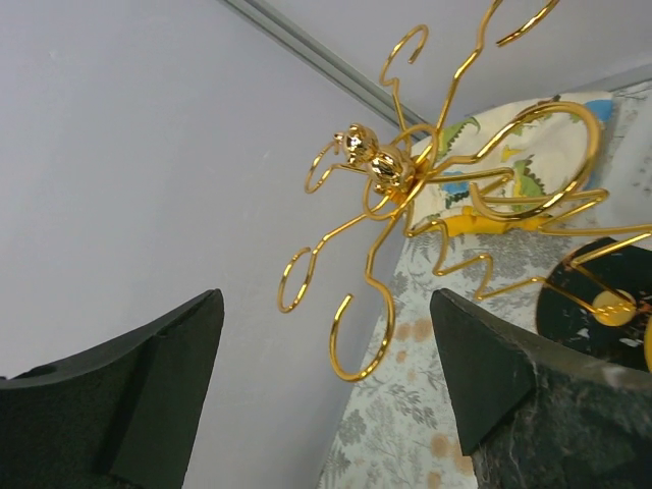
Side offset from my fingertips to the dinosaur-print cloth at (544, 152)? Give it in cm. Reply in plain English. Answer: To line the gripper up with the dinosaur-print cloth at (544, 152), it needs to move 24.3 centimetres right.
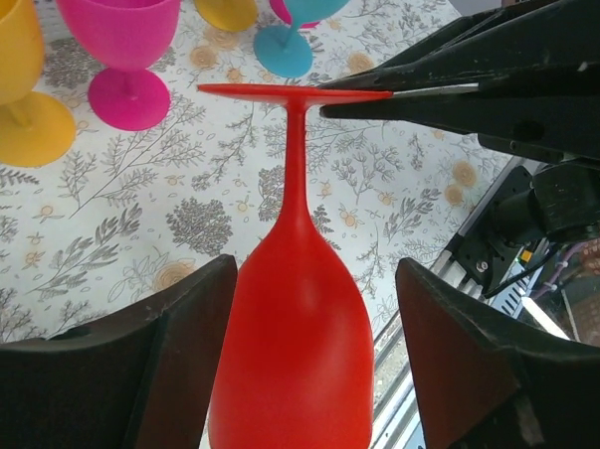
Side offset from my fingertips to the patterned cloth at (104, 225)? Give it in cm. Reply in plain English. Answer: To line the gripper up with the patterned cloth at (104, 225), it needs to move 19.0 centimetres left.
